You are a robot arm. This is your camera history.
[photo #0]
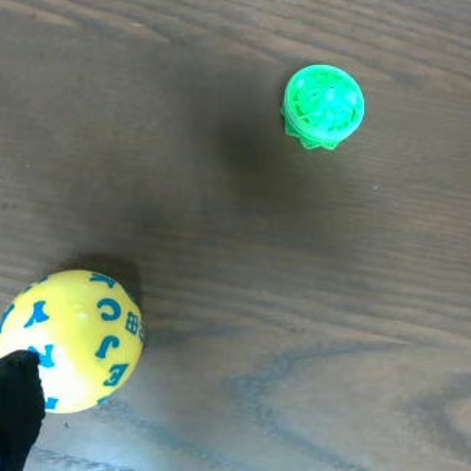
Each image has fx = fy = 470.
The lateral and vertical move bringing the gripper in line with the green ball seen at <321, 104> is 3.9 cm right and 0.4 cm up.
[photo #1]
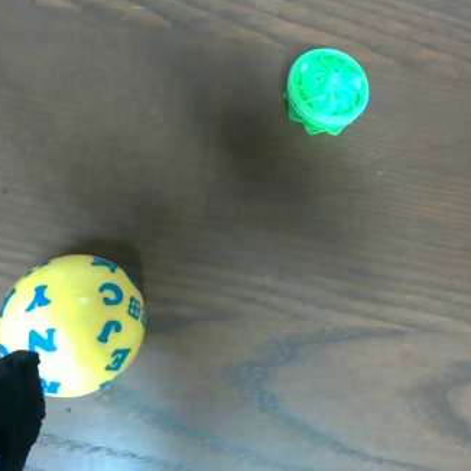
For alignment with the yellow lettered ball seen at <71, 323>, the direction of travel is left.
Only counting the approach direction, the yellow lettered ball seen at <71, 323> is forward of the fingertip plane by 8.4 cm.
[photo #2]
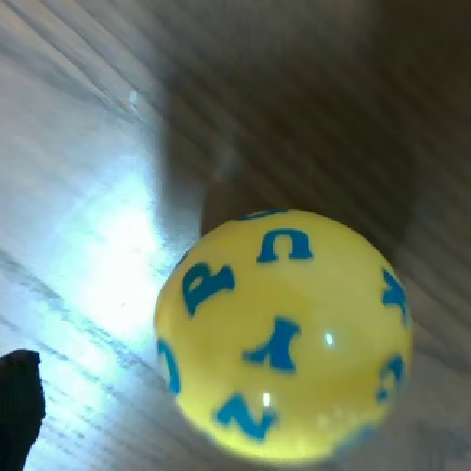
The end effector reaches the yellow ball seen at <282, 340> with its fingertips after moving 0.6 cm right, 0.6 cm up and 0.4 cm forward.
